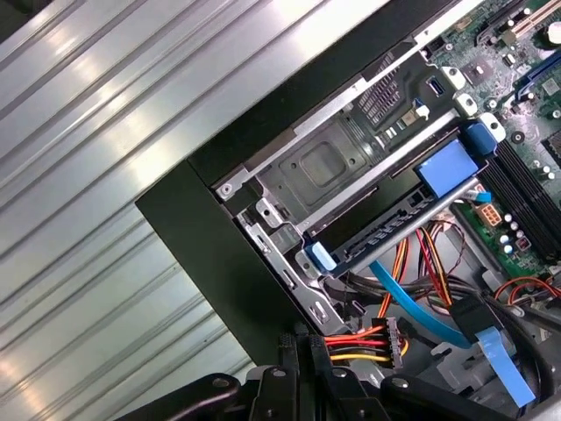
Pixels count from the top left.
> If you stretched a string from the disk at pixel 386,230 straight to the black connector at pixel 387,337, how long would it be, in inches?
2.3 in
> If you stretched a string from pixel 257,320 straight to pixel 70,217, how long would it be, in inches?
11.3 in
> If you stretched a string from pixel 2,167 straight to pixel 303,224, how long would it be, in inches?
14.0 in
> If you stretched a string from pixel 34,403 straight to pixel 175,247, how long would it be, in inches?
13.2 in
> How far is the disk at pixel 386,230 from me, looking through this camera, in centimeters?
19.6 cm
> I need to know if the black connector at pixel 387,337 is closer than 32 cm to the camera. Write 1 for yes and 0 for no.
1
